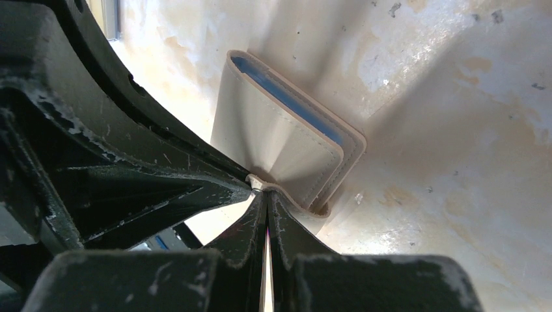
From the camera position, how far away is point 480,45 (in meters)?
0.08

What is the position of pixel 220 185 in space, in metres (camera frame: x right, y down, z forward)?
(-0.026, 0.013, 0.132)

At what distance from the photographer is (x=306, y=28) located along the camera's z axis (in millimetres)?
114

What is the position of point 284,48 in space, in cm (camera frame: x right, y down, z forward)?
(0.4, -4.9, 12.5)

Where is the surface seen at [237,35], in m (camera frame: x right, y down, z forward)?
(-0.019, -0.061, 0.139)

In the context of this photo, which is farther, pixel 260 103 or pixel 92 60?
pixel 260 103

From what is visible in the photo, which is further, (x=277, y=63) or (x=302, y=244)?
(x=277, y=63)

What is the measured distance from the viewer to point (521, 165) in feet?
0.29

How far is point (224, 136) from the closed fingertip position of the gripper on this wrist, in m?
0.04

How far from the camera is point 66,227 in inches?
3.42

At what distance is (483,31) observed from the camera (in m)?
0.08

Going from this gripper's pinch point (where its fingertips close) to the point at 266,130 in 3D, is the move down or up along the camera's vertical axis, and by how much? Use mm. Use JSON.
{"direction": "up", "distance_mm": 33}

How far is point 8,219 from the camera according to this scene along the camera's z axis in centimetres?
6.1

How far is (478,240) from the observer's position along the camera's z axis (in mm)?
106

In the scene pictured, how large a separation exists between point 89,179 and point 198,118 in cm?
10.4

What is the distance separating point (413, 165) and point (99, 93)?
109 millimetres

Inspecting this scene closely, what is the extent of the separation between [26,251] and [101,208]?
0.03m

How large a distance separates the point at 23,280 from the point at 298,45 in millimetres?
130

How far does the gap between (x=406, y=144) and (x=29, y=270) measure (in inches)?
5.53

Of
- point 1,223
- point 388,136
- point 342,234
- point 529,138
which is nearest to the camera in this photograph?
point 1,223

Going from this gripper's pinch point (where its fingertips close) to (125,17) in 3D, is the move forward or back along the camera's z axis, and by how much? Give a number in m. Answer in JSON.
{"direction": "forward", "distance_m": 0.051}

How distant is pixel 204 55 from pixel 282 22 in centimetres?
6.1

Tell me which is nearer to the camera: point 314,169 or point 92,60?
point 92,60

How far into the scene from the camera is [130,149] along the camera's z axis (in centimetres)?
8.1

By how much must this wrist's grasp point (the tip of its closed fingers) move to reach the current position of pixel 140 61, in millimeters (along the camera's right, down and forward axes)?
(-99, -94, 63)

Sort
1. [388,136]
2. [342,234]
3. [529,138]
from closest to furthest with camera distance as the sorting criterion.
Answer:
1. [529,138]
2. [388,136]
3. [342,234]

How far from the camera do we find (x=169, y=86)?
0.20m
